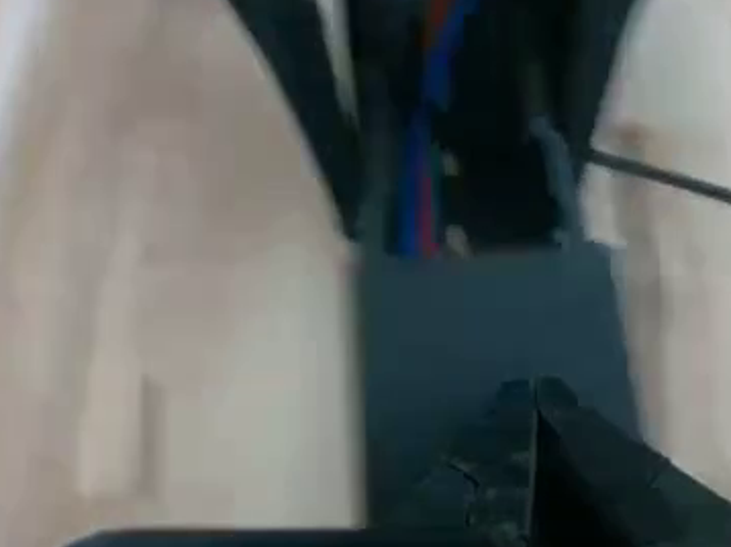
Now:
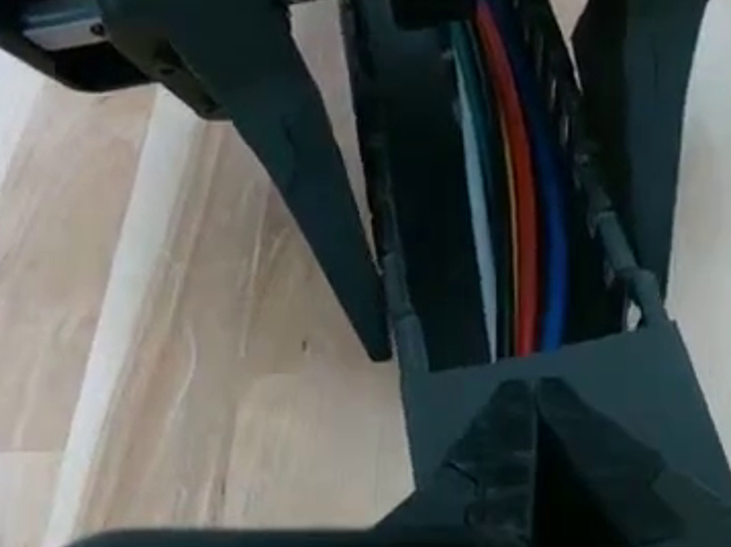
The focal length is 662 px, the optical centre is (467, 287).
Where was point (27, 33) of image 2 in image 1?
moved
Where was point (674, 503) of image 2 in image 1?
on the gripper
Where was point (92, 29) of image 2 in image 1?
moved
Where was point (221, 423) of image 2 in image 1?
[153, 227]
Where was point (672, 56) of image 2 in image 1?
moved
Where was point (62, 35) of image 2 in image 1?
moved
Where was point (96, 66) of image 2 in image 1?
moved
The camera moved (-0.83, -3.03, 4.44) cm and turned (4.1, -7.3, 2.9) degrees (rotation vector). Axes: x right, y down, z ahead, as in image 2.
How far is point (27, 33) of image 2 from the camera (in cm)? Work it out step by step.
Same point in image 1: it moved, so can't triangulate
Depth ≈ 11.9 cm
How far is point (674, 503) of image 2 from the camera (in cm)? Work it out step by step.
Same point in image 1: it moves with the camera, so can't triangulate
Depth ≈ 6.5 cm
